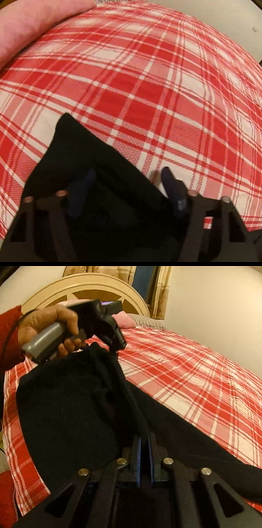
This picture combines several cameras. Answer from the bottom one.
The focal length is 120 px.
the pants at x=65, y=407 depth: 0.153 meters
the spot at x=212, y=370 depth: 0.353 meters
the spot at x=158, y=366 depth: 0.284 meters
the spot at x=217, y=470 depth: 0.097 meters
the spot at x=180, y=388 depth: 0.228 meters
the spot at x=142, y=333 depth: 0.593 meters
